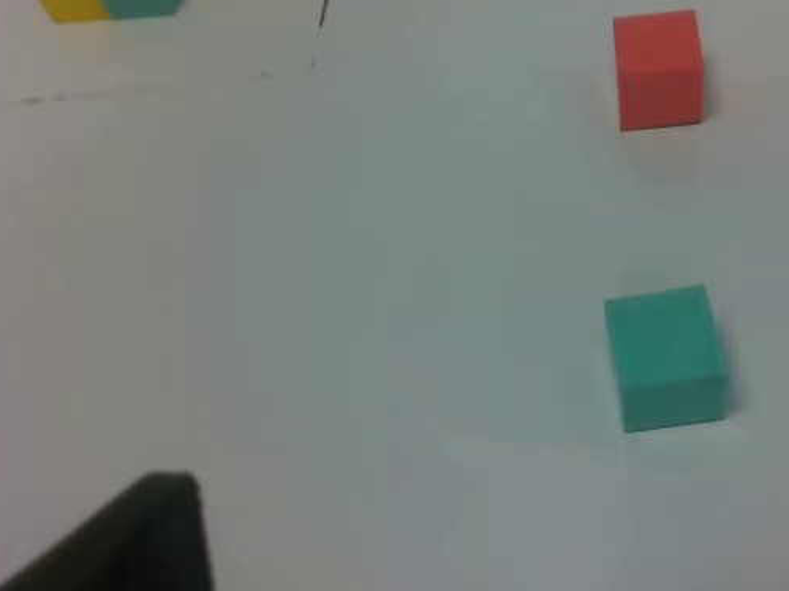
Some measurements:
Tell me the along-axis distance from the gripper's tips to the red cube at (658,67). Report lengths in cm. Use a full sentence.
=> Looking down the gripper's axis, the fingertips are behind the red cube at (658,67) by 36 cm.
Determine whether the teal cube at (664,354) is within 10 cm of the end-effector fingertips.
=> no
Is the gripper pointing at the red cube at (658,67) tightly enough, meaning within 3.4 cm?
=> no
